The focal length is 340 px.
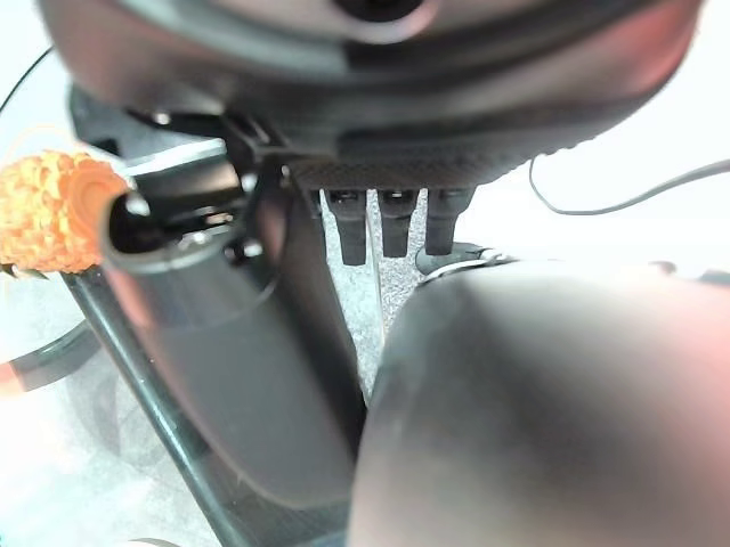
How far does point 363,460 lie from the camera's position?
8.3 centimetres

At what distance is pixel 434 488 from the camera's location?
73mm

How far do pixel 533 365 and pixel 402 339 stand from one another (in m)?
0.042

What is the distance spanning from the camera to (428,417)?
8.7cm

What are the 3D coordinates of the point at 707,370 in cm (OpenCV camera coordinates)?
(8.4, 2.1, 8.4)

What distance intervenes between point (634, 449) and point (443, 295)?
2.87 inches

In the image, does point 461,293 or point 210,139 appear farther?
point 461,293

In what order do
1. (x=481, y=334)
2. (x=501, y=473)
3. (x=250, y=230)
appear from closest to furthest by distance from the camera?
(x=250, y=230) → (x=501, y=473) → (x=481, y=334)

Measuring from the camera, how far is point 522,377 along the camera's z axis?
89 mm

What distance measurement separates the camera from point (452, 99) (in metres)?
0.046

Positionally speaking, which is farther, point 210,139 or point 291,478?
point 291,478

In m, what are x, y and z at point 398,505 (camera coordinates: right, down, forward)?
(0.007, 0.046, 0.072)

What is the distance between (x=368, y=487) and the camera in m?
0.078

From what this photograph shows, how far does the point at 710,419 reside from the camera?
73mm

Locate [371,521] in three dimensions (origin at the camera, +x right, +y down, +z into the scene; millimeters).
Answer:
(1, 50, 72)

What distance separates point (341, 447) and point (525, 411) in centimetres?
4.3

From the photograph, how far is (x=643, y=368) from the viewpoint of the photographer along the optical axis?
0.292ft

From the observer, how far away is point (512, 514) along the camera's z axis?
67mm

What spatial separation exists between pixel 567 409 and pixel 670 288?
3.00 inches

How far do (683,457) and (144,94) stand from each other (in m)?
0.113

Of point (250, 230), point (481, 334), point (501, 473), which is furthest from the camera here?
point (481, 334)

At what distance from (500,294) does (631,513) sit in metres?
0.072

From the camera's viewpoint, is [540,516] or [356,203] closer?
[540,516]
